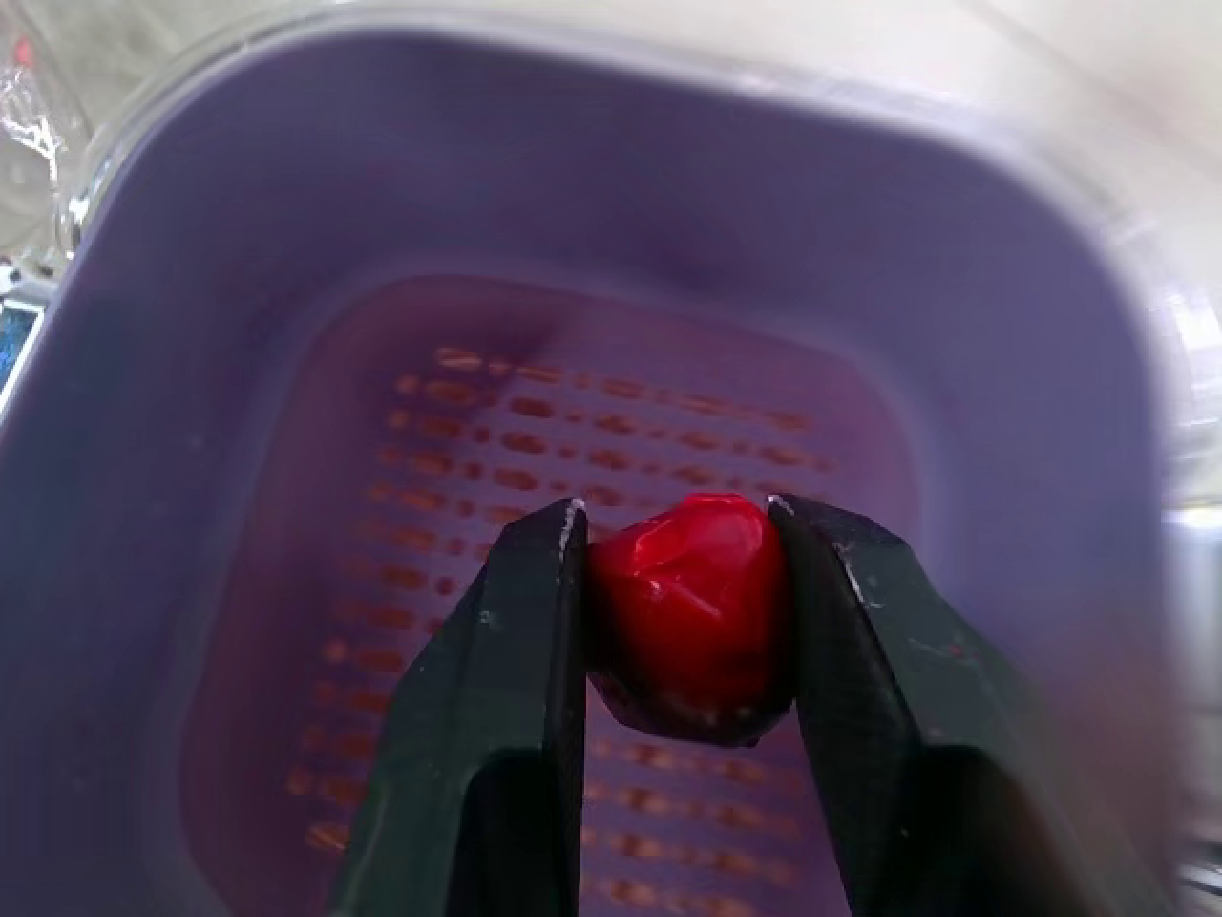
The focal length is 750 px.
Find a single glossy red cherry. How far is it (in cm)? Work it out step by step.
Location: (688, 608)
Edge pixels: (690, 495), (690, 740)
Apparent size = 740 - 495 = 245 px
Actual size ≈ 2.7 cm
Distance = focal length * actual size / apparent size = 750 * 2.7 / 245 = 8.3 cm
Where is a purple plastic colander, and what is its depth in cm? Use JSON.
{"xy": [247, 478], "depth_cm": 14.8}
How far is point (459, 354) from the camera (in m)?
0.160
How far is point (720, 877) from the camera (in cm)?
12.0
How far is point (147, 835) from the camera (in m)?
0.133
